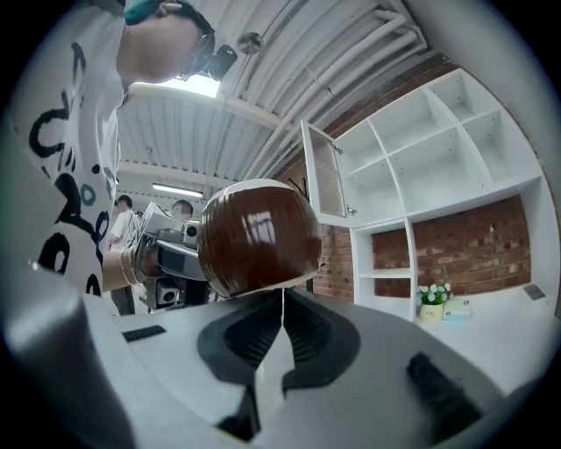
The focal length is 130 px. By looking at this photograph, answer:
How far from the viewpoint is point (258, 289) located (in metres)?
0.089

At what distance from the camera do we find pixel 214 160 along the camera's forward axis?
7.670 feet

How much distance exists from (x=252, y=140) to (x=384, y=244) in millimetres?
2283

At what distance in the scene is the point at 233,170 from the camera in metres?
2.740

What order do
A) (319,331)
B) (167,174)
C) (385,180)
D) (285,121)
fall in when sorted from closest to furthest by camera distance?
1. (319,331)
2. (385,180)
3. (285,121)
4. (167,174)

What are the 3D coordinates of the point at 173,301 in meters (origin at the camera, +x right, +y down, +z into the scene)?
(-0.157, 0.113, 0.144)

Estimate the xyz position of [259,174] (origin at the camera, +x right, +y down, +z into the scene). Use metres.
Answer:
(-0.412, -0.889, 2.270)

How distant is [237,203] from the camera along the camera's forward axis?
3.63 inches

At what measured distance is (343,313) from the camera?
0.061 meters

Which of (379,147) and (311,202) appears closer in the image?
(311,202)

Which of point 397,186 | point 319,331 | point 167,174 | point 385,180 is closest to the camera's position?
point 319,331

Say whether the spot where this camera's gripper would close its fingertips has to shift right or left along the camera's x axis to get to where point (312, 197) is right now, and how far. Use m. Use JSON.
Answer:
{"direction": "right", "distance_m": 0.139}

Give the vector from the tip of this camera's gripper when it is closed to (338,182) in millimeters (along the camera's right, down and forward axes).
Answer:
(333, -288, 603)

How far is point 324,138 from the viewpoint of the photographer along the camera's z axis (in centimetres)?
76.8

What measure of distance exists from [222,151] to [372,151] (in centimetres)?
236.3

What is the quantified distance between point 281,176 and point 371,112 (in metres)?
1.504

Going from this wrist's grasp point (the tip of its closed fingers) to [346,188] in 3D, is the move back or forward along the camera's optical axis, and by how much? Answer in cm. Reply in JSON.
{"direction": "forward", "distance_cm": 63.5}

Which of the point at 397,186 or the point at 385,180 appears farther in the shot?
the point at 385,180

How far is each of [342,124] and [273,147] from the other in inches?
39.02

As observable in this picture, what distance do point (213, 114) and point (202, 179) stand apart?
1.698 meters

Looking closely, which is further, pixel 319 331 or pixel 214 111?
pixel 214 111

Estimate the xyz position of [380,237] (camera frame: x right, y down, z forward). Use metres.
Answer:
(0.675, 0.093, 0.780)

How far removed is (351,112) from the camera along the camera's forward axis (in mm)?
1046

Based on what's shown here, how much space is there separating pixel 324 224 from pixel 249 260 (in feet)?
1.722

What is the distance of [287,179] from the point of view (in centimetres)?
193.0

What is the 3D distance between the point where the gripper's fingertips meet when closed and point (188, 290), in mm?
145

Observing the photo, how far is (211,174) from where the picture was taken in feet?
9.249
